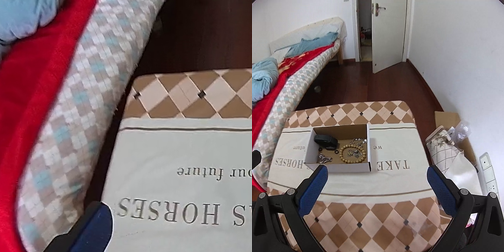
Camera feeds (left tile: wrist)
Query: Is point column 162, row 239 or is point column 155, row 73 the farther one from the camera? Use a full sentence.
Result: Between point column 162, row 239 and point column 155, row 73, the greater distance from the camera belongs to point column 155, row 73.
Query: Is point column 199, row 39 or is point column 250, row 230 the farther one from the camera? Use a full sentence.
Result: Between point column 199, row 39 and point column 250, row 230, the greater distance from the camera belongs to point column 199, row 39.
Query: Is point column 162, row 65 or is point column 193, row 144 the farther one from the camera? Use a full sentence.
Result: Between point column 162, row 65 and point column 193, row 144, the greater distance from the camera belongs to point column 162, row 65.
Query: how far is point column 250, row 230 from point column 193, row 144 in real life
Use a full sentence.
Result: The real-world distance between point column 193, row 144 and point column 250, row 230 is approximately 15.8 centimetres.
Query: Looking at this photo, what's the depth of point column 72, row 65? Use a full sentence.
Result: Relative to the camera, point column 72, row 65 sits at a depth of 62.3 centimetres.
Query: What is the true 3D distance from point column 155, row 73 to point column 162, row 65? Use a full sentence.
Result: As the crow flies, point column 155, row 73 to point column 162, row 65 is 6.1 centimetres.
